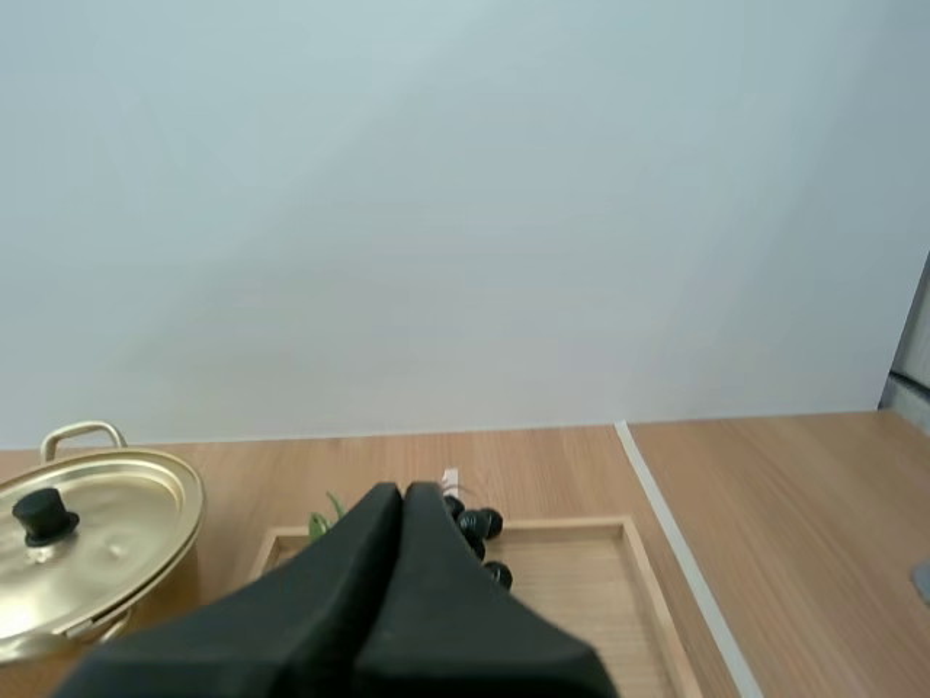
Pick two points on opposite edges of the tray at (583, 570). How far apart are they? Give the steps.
True span ≈ 13.3 cm
Opposite edges: (534, 520), (692, 669)
Span in pixels = √((692 − 534)² + (669 − 520)²) = 217 px
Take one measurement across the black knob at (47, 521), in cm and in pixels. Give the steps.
True span ≈ 3.0 cm
Opposite edges: (35, 492), (56, 540)
Span in pixels = √((56 − 35)² + (540 − 492)²) = 52 px
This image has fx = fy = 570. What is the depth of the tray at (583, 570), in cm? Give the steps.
Distance from the camera = focal length × true span ÷ span in pixels = 570 × 13.3 ÷ 217 = 34.9 cm
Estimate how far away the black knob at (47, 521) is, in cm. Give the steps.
Distance from the camera = focal length × true span ÷ span in pixels = 570 × 3.0 ÷ 52 = 32.9 cm
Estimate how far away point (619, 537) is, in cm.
39.8
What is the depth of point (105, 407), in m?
0.53
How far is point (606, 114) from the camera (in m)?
0.42
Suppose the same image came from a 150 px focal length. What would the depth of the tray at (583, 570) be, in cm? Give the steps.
Distance from the camera = focal length × true span ÷ span in pixels = 150 × 13.3 ÷ 217 = 9.2 cm
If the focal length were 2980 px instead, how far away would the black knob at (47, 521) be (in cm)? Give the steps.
Distance from the camera = focal length × true span ÷ span in pixels = 2980 × 3.0 ÷ 52 = 171.9 cm
